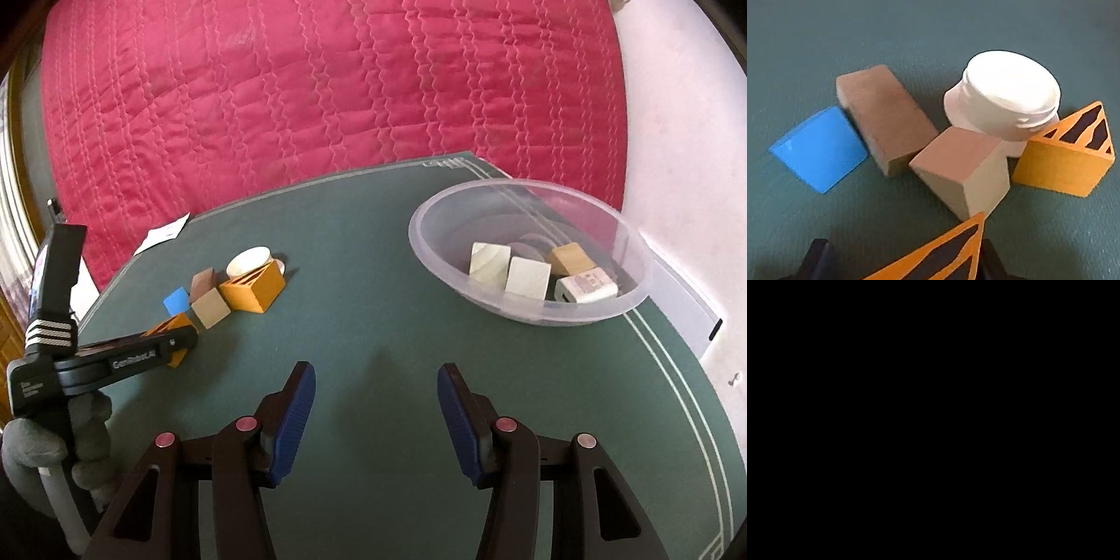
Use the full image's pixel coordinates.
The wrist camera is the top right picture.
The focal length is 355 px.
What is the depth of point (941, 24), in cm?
24.6
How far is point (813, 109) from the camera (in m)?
0.180
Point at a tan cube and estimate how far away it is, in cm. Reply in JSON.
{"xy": [963, 173], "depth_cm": 13.1}
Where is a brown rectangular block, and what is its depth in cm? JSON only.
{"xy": [885, 118], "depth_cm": 15.8}
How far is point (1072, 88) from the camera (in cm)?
21.0
